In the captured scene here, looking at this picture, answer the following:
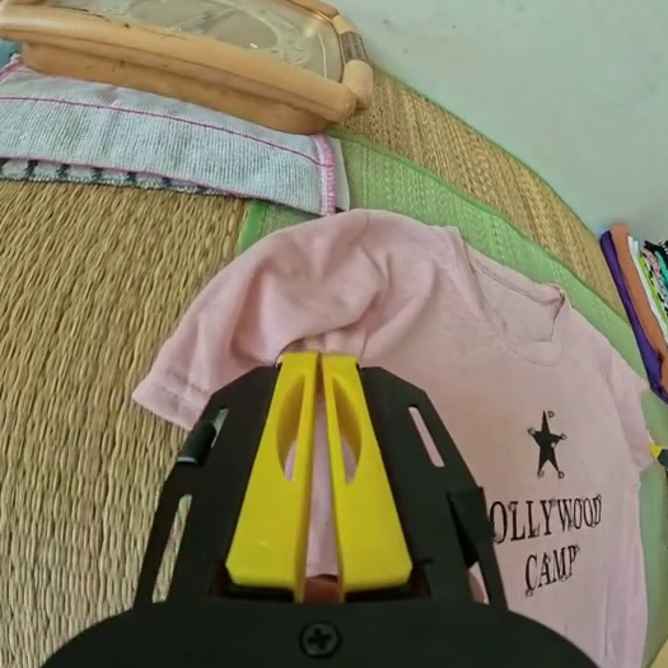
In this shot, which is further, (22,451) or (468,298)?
(468,298)

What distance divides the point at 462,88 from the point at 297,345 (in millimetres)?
712

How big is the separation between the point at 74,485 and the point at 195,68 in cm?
33.0

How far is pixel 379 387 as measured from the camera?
0.11m

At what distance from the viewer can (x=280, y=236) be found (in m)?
0.25

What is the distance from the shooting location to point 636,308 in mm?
806

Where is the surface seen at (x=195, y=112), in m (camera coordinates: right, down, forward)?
(-0.126, -0.209, 0.285)

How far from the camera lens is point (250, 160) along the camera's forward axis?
0.947 feet

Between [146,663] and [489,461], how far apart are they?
33.5 cm

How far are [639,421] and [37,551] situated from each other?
35.82 inches

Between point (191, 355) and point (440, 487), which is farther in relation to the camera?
point (191, 355)

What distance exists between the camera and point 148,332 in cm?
21.2

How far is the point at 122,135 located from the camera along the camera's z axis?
238 millimetres

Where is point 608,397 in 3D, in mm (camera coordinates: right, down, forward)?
(483, 99, 511)

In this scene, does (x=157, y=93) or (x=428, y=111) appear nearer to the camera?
(x=157, y=93)

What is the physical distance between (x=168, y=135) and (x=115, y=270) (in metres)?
0.13

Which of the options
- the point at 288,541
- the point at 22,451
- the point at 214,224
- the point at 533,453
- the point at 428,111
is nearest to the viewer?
the point at 288,541

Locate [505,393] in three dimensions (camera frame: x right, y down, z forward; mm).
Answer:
(190, 63, 364)

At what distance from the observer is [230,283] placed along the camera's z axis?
0.705ft

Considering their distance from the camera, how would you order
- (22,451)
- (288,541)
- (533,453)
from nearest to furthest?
(288,541) < (22,451) < (533,453)

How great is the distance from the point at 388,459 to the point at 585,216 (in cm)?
117.7

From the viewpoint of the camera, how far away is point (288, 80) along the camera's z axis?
278mm

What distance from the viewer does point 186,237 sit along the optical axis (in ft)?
0.84
